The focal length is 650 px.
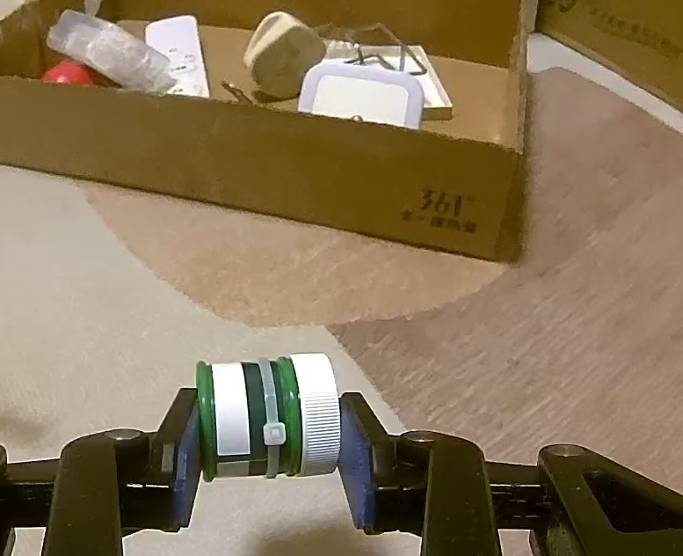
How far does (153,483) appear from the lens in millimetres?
91

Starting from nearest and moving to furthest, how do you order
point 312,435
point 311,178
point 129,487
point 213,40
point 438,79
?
point 129,487 → point 312,435 → point 311,178 → point 438,79 → point 213,40

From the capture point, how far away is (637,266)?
320 mm

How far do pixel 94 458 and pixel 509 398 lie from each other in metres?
0.207

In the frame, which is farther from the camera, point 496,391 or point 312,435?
point 496,391

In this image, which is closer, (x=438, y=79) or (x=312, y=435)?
(x=312, y=435)

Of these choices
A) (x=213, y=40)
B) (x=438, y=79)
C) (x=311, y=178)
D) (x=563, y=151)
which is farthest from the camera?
(x=213, y=40)

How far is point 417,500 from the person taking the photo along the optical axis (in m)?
0.096

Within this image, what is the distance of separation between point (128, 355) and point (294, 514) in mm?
100

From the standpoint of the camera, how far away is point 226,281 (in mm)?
301

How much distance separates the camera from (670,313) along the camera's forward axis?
0.977 feet

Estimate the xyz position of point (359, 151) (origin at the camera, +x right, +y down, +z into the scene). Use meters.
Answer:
(0.008, -0.056, 0.291)

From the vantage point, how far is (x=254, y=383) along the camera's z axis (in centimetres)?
13.4

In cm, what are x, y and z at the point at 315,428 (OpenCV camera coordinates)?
(-0.5, 3.0, 12.9)

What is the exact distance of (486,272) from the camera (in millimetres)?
314

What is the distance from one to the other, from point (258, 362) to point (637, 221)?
281 millimetres

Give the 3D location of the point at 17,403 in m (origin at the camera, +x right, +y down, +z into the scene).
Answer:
(-0.133, 0.053, 0.246)

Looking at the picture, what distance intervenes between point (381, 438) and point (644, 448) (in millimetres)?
187

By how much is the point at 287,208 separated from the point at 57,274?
119 mm

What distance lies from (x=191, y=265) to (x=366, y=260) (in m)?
0.083

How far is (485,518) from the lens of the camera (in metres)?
0.075

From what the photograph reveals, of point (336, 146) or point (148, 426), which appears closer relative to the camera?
point (148, 426)

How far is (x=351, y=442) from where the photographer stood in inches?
4.62
